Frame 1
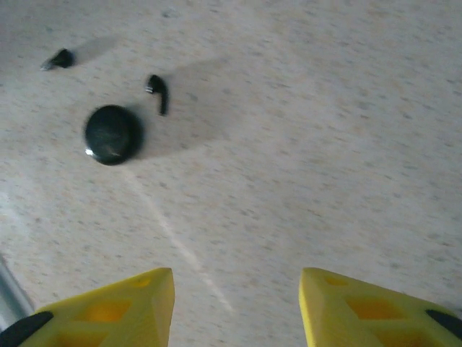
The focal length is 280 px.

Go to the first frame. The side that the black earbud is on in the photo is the left.
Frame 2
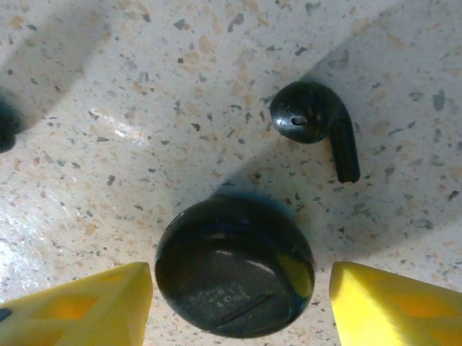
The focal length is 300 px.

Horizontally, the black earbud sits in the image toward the right.
